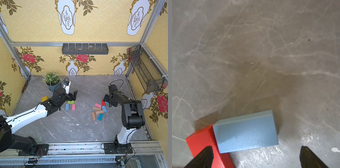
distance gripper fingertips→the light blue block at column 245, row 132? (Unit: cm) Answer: 1.8
